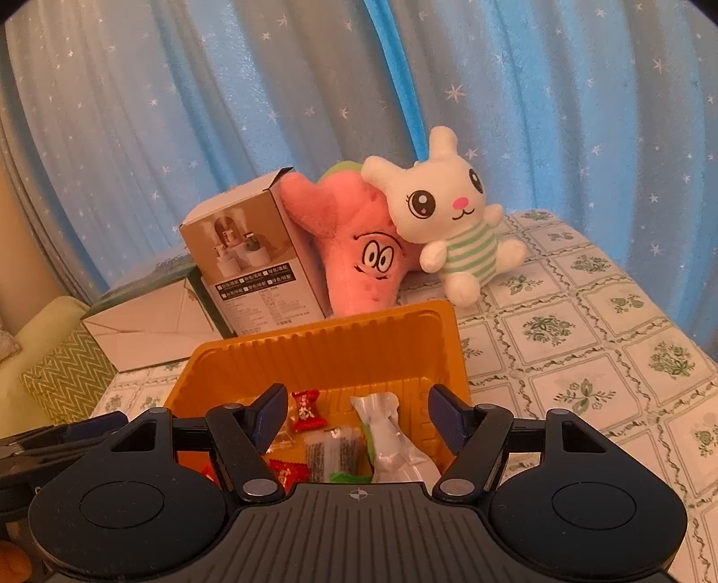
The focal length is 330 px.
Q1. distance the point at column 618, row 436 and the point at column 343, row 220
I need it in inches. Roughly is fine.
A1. 14 in

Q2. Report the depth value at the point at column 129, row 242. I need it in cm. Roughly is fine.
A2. 89 cm

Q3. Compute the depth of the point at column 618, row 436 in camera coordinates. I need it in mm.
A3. 185 mm

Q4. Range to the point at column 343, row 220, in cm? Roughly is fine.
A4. 38 cm

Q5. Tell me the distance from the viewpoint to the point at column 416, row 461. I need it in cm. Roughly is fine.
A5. 21 cm

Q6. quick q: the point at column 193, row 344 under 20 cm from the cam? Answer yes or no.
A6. no

